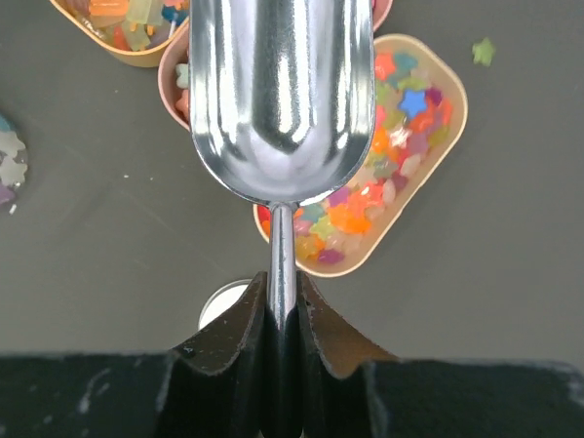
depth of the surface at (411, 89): 0.307 metres
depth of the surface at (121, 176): 0.307 metres
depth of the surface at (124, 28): 0.279 metres
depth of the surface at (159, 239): 0.316 metres
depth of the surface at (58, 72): 0.292 metres
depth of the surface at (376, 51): 0.299 metres
